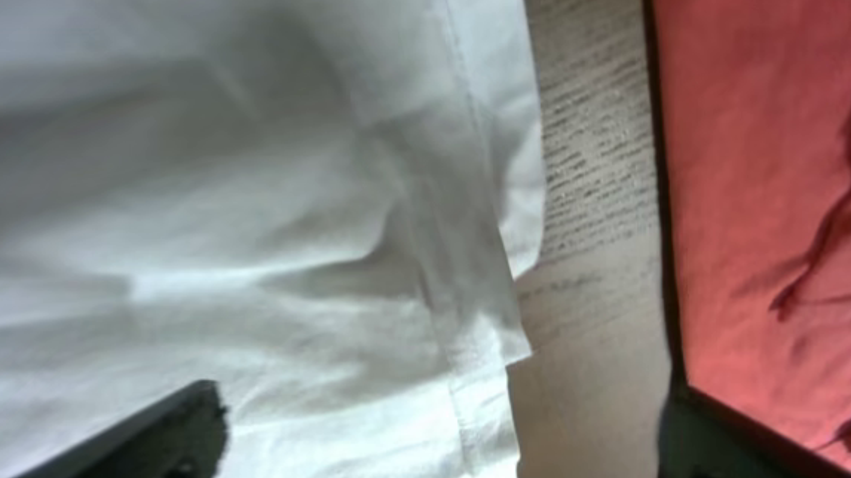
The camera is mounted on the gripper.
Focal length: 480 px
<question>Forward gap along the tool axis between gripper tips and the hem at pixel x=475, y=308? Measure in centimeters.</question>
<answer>4.9 cm</answer>
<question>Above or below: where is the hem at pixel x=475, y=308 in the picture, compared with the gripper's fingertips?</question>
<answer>Above</answer>
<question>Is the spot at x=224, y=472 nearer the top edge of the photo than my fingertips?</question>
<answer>No</answer>
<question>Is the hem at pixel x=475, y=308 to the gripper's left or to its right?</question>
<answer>Right</answer>
